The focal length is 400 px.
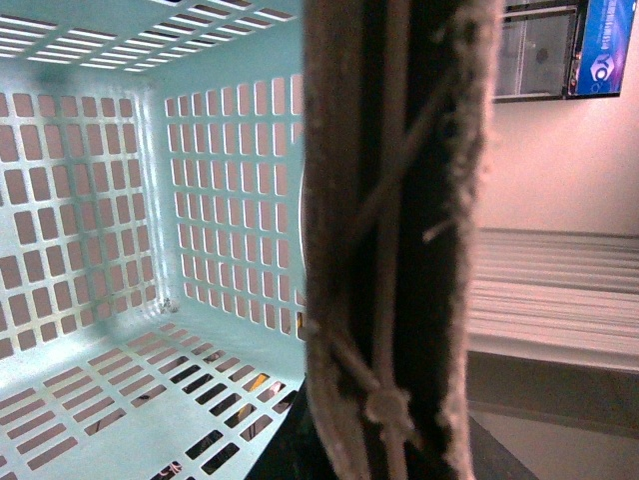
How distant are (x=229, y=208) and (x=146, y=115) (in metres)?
0.101

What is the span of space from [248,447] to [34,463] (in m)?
0.122

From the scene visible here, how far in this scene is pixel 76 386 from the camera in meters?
0.281

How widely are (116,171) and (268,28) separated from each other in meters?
0.164

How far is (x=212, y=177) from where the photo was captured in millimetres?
309

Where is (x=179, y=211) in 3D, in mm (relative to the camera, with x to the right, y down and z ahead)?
(-119, -29, 338)

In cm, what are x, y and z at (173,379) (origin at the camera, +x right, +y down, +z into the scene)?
(-10.8, 9.9, 29.3)

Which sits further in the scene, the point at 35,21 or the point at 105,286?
the point at 105,286

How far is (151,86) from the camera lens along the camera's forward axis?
12.02 inches

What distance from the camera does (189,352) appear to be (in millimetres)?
320

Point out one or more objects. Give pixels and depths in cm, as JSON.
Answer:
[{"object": "basket", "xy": [100, 199], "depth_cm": 30.2}]

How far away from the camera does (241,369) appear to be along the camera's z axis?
0.998ft

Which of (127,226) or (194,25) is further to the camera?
(127,226)

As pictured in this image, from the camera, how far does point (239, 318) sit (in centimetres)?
33.7

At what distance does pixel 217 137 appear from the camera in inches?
11.64

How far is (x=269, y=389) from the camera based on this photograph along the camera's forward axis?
287 millimetres

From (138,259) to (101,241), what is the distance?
38mm
